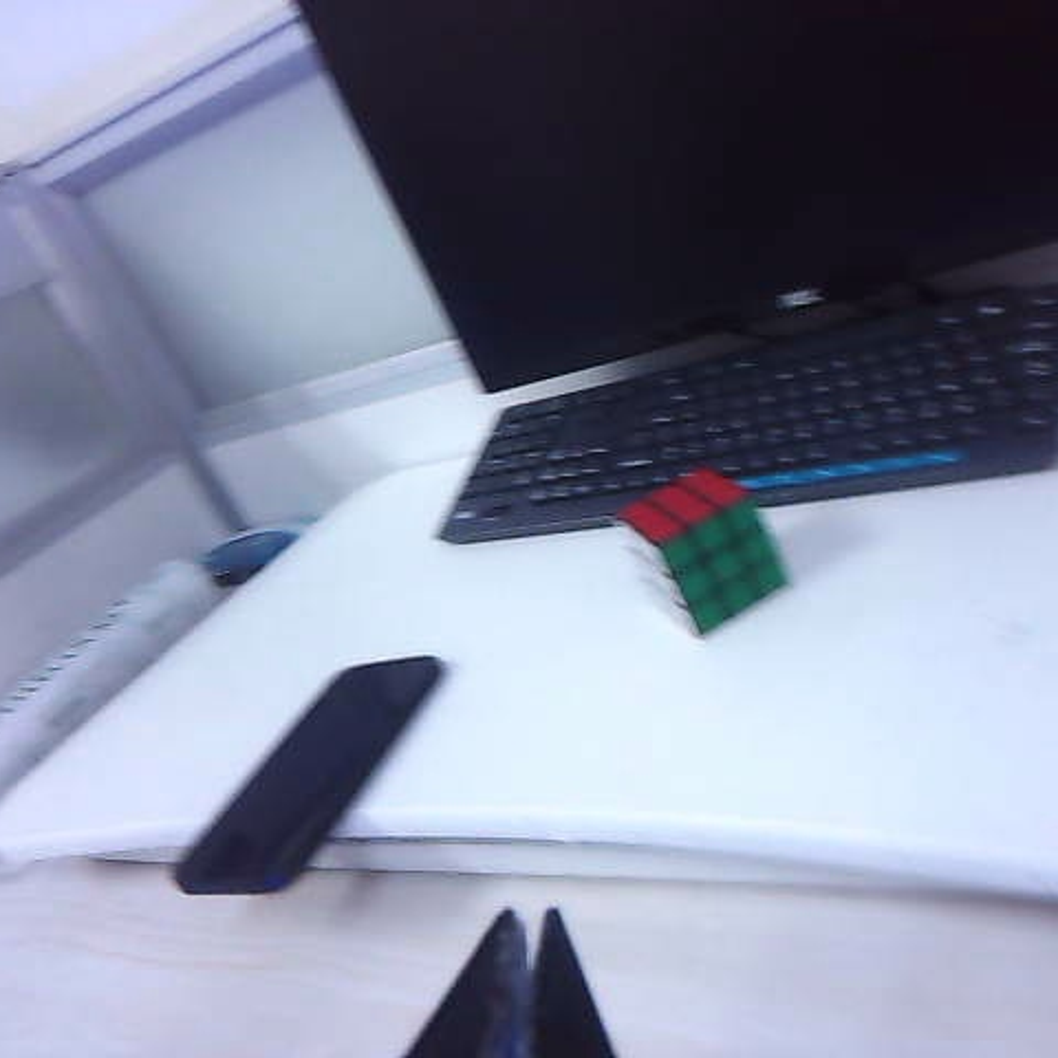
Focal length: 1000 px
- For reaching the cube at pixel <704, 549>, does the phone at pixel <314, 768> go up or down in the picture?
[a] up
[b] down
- [a] up
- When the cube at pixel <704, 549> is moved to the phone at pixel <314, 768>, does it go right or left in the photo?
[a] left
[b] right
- [a] left
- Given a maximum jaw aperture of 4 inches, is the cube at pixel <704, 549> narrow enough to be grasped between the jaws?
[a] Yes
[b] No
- [a] Yes
